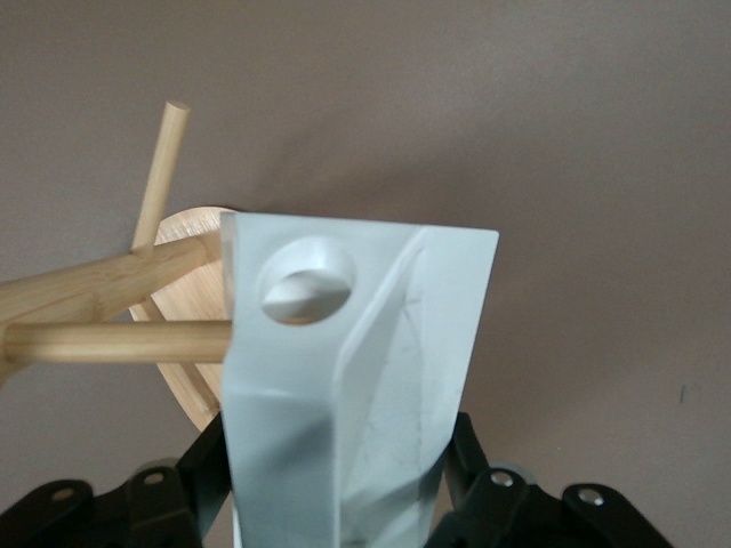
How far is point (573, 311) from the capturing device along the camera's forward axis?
0.420m

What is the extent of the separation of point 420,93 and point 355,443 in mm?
308

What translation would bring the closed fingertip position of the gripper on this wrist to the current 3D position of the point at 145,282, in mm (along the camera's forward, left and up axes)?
(50, 99, 60)

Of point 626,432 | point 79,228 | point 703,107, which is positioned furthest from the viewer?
point 626,432

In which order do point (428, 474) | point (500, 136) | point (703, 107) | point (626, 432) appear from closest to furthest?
point (428, 474)
point (500, 136)
point (703, 107)
point (626, 432)

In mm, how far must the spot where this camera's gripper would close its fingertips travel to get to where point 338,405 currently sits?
57

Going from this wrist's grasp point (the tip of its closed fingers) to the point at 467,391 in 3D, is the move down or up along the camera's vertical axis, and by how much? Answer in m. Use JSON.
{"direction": "down", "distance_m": 0.043}

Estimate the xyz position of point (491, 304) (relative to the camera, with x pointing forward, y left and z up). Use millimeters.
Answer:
(405, -112, -23)

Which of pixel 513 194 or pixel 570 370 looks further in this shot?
pixel 570 370

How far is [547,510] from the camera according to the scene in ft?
0.346

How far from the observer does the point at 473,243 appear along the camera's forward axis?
15.2 centimetres

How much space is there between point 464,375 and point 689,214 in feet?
1.291

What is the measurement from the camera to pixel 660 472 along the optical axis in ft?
1.530

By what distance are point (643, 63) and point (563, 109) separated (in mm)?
87

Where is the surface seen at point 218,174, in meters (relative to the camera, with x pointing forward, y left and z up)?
(0.349, 0.119, 0.083)

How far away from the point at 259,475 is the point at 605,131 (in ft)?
1.359

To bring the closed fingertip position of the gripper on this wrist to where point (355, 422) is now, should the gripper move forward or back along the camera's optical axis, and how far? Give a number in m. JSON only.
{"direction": "back", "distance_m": 0.028}

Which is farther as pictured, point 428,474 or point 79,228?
point 79,228

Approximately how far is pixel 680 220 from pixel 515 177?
0.178 meters

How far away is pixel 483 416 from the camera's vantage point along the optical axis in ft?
1.380

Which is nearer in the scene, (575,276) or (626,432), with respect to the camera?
(575,276)

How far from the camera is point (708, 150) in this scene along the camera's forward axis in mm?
419

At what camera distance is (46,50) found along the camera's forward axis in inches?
12.51

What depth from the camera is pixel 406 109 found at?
36.6cm

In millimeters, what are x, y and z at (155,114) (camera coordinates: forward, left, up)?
(336, 163, 125)

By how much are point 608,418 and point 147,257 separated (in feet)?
1.459

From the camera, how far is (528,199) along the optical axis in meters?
0.396
